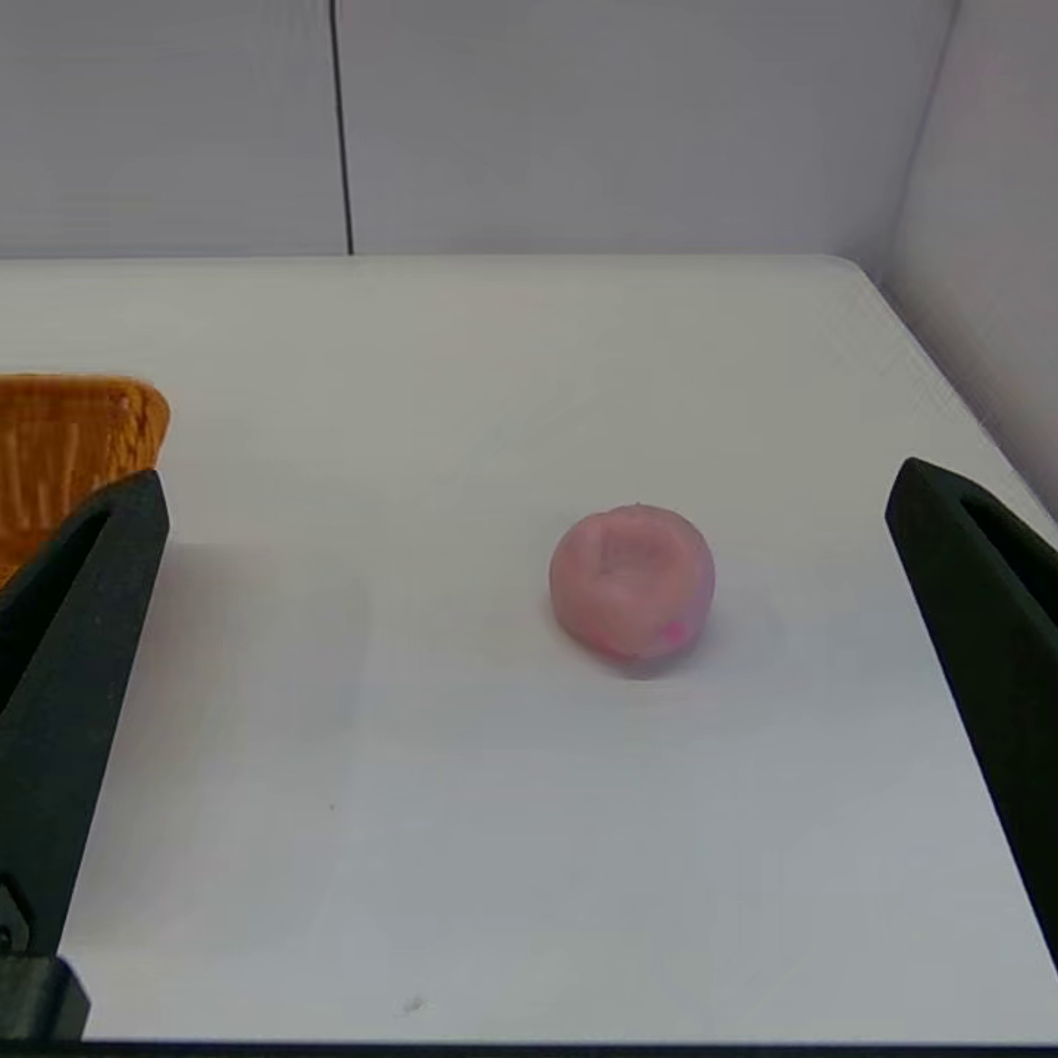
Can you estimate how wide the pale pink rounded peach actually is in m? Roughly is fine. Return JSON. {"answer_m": 0.06}
